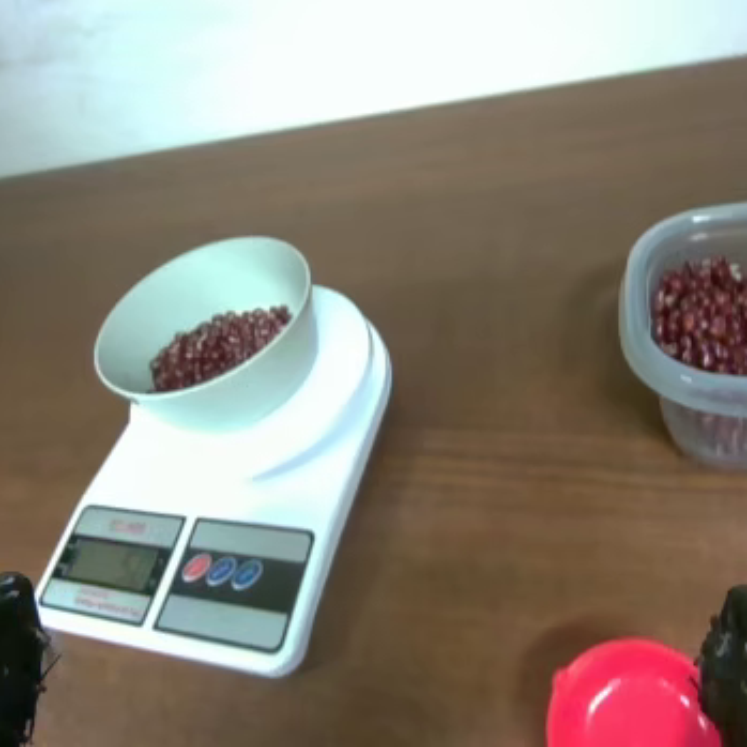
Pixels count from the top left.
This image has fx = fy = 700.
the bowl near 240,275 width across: 0.119 m
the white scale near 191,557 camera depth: 0.336 m
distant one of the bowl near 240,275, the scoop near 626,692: the bowl
